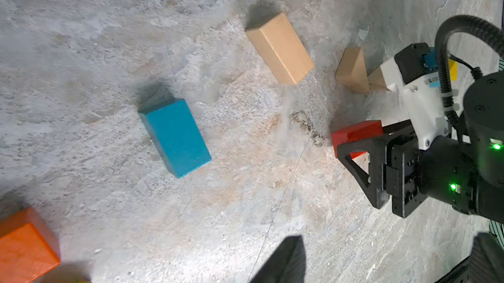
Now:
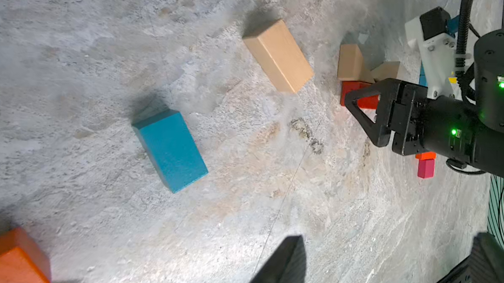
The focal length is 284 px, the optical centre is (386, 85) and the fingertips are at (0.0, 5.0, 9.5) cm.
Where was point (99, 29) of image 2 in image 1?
[108, 19]
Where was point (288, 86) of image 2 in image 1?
[289, 78]
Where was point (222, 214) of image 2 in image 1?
[225, 203]
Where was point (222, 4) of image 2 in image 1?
out of view
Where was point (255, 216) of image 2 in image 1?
[257, 206]
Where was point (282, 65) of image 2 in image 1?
[283, 58]
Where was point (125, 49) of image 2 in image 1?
[132, 38]
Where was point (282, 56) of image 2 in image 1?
[284, 49]
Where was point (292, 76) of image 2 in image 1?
[293, 69]
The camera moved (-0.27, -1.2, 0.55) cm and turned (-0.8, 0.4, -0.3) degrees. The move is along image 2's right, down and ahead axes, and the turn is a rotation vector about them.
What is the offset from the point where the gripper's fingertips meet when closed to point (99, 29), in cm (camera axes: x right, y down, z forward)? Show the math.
In image 1: (108, 19)
Lens distortion: small
Without the rotation = (108, 19) rotated by (0.8, -0.4, 0.3) degrees = (103, 13)
Disparity in y = 13 - 29 = -16 px
Pixels from centre = 13 - 85 = -72 px
Depth = (focal length × move down - pixels from centre × move ahead) / disparity = (284 × (-1.2) - (-72) × 0.55) / (-16) = (-340.8 - (-39.6)) / (-16) = -301.2 / (-16) = 18.8 cm
Right of the camera ≈ -19.0 cm
Down from the camera ≈ -3.5 cm
Offset = (right, down, depth) - fingertips = (-19.0, -3.5, 18.8) - (0.0, 5.0, 9.5) = (-19.0, -8.5, 9.3) cm
Would closing now pinch that exact spot? no
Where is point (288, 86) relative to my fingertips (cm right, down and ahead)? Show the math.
In image 1: (289, 78)
Lens distortion: small
Without the rotation = (289, 78) rotated by (0.8, -0.4, 0.3) degrees = (287, 73)
Disparity in y = 73 - 86 = -13 px
Pixels from centre = 73 - 85 = -12 px
Depth = (focal length × move down - pixels from centre × move ahead) / disparity = (284 × (-1.2) - (-12) × 0.55) / (-13) = (-340.8 - (-6.6)) / (-13) = -334.2 / (-13) = 25.7 cm
Right of the camera = (x - centre x) × depth / focal length = (288 - 386) × 25.7 / 284 = -8.9 cm
Down from the camera = (y - centre y) × depth / focal length = (86 - 85) × 25.7 / 284 = 0.1 cm
Offset = (right, down, depth) - fingertips = (-8.9, 0.1, 25.7) - (0.0, 5.0, 9.5) = (-8.9, -4.9, 16.2) cm
Would closing now pinch that exact spot? no
